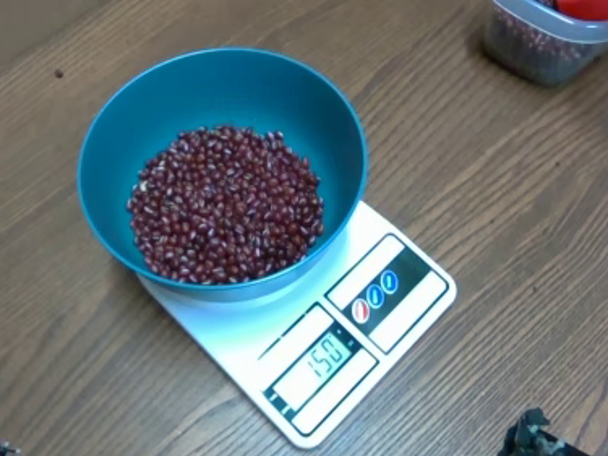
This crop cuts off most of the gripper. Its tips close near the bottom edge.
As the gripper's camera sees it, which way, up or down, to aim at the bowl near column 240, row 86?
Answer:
up
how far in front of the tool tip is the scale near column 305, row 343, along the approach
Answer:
0.209 metres
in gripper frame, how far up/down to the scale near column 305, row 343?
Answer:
down: 0.120 metres
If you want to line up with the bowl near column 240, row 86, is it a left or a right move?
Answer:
left
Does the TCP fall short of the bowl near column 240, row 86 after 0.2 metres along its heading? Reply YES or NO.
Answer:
YES
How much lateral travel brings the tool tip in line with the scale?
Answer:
right: 0.030 metres
